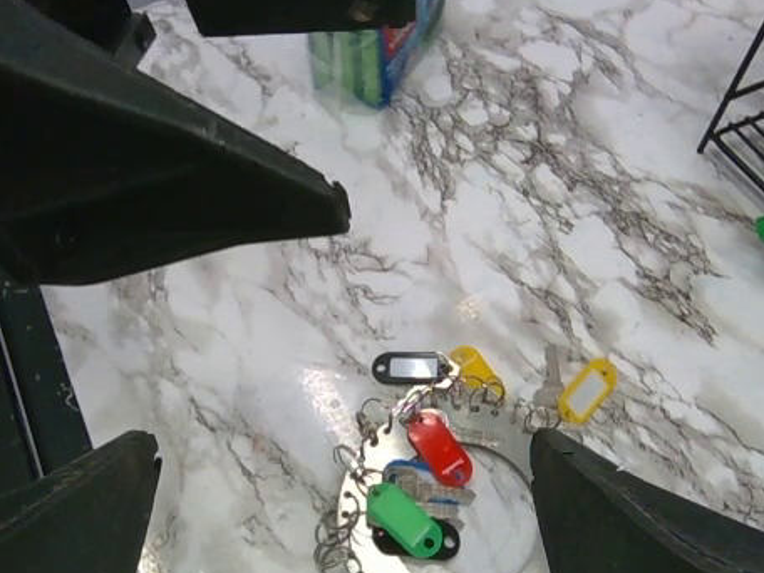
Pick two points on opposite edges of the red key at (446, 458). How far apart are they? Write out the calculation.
True span ~ 4.8 cm
Endpoints: (417, 416), (464, 485)
Span in the image = sqrt((464 - 417)**2 + (485 - 416)**2) = 83 px
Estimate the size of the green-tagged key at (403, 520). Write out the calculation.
True span ~ 4.8 cm
Endpoints: (370, 491), (437, 550)
Span in the image = sqrt((437 - 370)**2 + (550 - 491)**2) = 89 px
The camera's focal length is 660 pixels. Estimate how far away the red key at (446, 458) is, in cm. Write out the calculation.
Distance from the camera = focal length * true span / span in the image = 660 * 4.8 / 83 = 38.2 cm
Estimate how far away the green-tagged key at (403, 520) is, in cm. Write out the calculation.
Distance from the camera = focal length * true span / span in the image = 660 * 4.8 / 89 = 35.6 cm
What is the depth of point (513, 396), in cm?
40.8
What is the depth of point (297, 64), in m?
0.57
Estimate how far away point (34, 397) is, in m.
0.43
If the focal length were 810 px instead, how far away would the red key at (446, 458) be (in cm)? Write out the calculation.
Distance from the camera = focal length * true span / span in the image = 810 * 4.8 / 83 = 46.8 cm
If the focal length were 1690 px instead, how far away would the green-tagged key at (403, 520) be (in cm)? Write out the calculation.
Distance from the camera = focal length * true span / span in the image = 1690 * 4.8 / 89 = 91.1 cm
